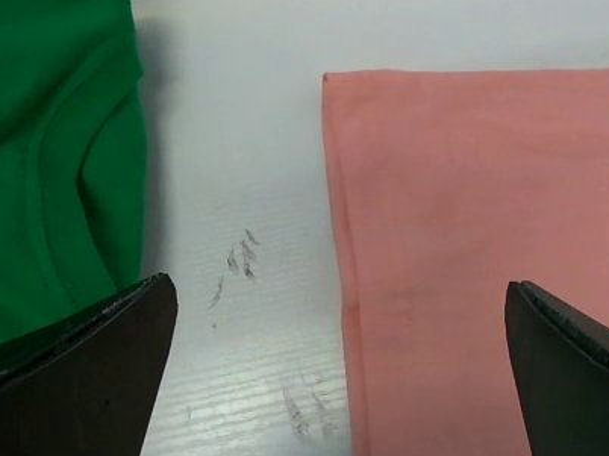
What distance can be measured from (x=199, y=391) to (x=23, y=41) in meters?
0.180

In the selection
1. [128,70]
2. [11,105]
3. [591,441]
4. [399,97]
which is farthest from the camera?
[399,97]

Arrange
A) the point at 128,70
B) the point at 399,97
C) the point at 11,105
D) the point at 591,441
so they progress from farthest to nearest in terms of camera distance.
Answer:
the point at 399,97 → the point at 128,70 → the point at 11,105 → the point at 591,441

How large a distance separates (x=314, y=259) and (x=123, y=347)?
0.190m

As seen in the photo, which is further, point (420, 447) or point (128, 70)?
point (128, 70)

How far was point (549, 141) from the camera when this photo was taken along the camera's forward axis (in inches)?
12.38

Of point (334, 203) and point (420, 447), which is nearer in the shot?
point (420, 447)

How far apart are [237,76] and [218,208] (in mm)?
80

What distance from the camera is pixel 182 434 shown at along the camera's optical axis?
11.35 inches

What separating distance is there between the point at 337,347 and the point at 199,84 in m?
0.168

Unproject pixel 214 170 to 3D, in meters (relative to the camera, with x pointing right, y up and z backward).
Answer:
(-0.048, 0.031, -0.327)

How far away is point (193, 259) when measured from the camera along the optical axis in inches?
12.35

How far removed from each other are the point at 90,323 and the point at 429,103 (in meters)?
0.257

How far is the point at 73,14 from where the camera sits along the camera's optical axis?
0.288 m

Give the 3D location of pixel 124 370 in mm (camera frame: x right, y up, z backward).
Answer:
(-36, -29, -123)

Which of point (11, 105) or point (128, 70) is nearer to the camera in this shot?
point (11, 105)

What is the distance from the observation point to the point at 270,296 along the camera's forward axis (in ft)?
0.999

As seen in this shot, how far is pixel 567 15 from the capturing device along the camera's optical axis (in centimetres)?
33.7

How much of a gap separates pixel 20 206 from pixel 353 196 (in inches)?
6.13

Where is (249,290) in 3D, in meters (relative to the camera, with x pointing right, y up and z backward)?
(-0.027, -0.031, -0.306)

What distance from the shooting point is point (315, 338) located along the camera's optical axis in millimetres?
296

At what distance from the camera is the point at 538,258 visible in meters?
0.297

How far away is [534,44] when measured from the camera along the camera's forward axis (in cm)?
33.3
